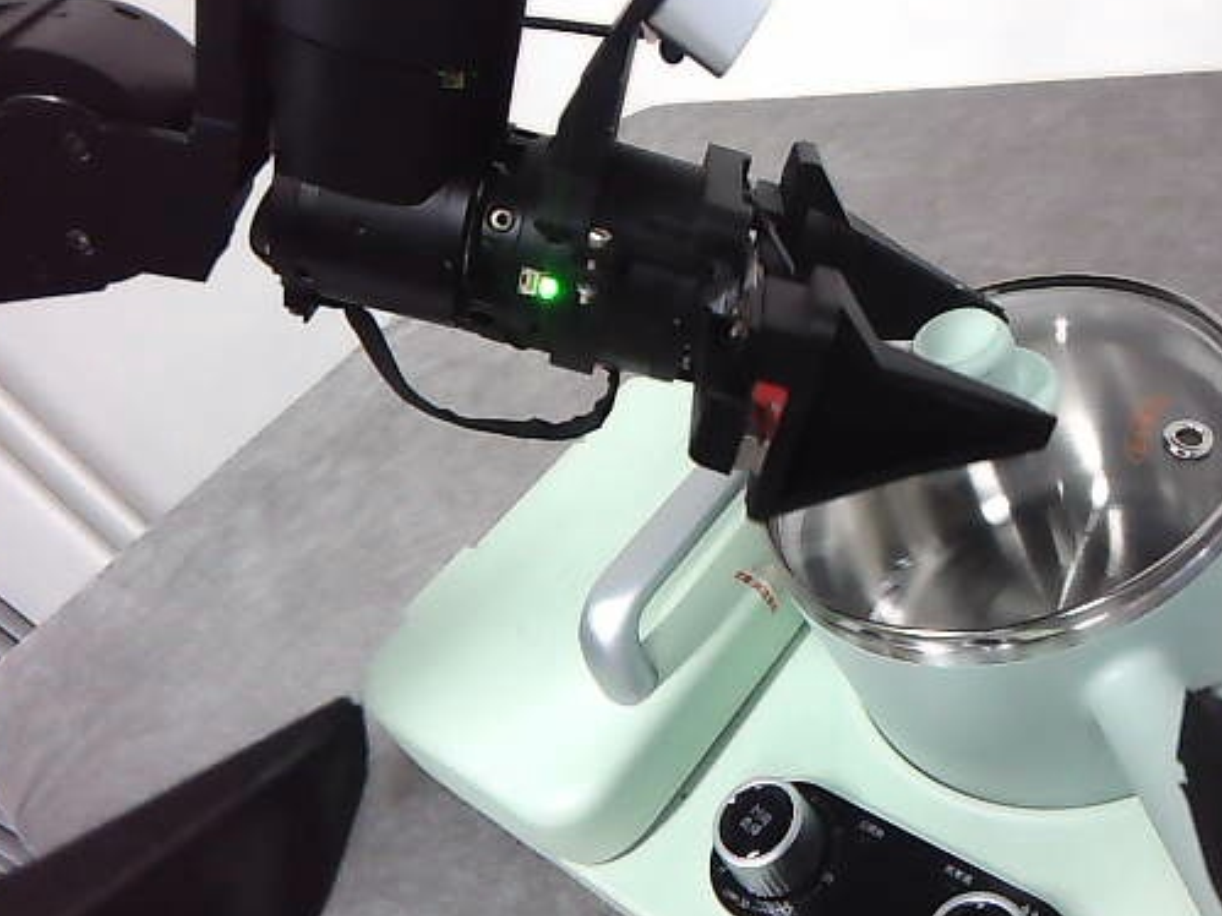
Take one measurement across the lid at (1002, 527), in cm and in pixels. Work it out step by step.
True span ≈ 14.5 cm
Opposite edges: (885, 652), (1207, 312)
Span in pixels = √((1207 - 885)² + (652 - 312)²) = 468 px
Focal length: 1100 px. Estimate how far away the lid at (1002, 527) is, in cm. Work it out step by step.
Depth = focal length × true span / span in pixels = 1100 × 14.5 / 468 = 34.1 cm
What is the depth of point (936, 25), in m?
0.84
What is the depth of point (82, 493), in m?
1.38
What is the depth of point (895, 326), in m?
0.34
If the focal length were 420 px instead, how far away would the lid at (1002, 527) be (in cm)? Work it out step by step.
Depth = focal length × true span / span in pixels = 420 × 14.5 / 468 = 13.0 cm
